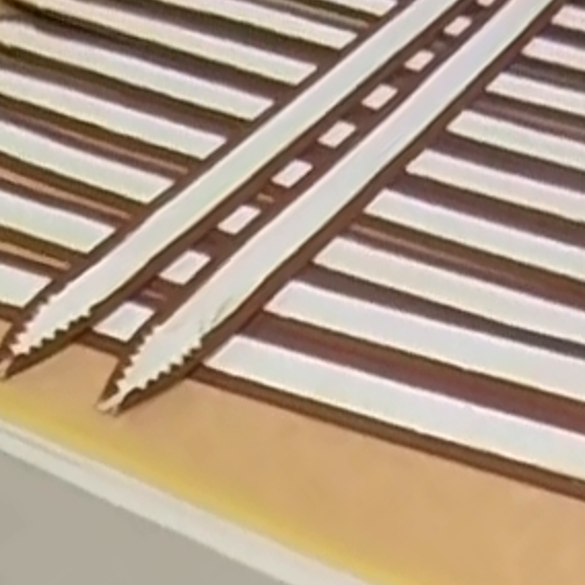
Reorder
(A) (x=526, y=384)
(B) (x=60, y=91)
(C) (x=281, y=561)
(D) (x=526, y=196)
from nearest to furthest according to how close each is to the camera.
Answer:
(C) (x=281, y=561) < (A) (x=526, y=384) < (D) (x=526, y=196) < (B) (x=60, y=91)

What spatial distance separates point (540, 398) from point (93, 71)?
0.323m

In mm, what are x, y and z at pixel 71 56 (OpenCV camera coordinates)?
(-119, -126, 680)

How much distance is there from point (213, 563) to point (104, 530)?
0.044m

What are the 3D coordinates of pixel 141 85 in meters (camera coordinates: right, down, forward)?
(-0.078, -0.106, 0.652)

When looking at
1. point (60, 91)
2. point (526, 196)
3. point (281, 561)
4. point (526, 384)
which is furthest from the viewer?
point (60, 91)

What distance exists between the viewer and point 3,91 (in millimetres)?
654

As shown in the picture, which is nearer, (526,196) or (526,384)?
(526,384)

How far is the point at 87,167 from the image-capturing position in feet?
1.966

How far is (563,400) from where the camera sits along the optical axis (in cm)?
46.4

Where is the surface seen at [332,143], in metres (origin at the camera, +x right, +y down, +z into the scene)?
(0.019, -0.071, 0.604)

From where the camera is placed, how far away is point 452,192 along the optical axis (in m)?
0.570

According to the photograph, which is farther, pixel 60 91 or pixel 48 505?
pixel 60 91

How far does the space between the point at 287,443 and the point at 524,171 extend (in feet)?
0.663

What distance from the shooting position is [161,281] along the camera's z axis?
52.7cm

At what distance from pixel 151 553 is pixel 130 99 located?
28.8 cm

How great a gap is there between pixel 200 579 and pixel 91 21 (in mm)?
394

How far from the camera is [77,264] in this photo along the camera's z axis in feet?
1.772

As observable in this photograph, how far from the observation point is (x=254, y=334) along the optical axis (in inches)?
19.72

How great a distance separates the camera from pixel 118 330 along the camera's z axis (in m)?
0.507

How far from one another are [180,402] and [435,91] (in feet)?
0.778

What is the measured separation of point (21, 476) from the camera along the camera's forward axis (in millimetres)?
455

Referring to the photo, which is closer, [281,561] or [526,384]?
[281,561]
